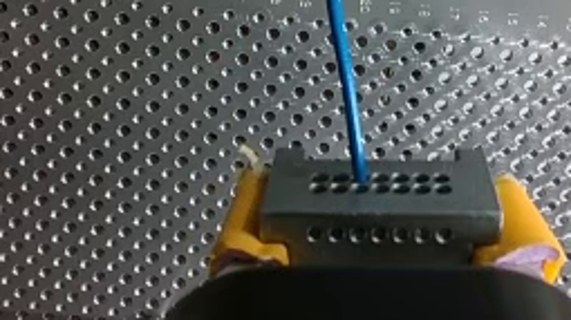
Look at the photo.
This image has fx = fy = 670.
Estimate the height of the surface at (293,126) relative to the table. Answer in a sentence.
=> It's 0.0 centimeters up.
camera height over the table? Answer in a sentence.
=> The camera is at 44.5 centimeters.
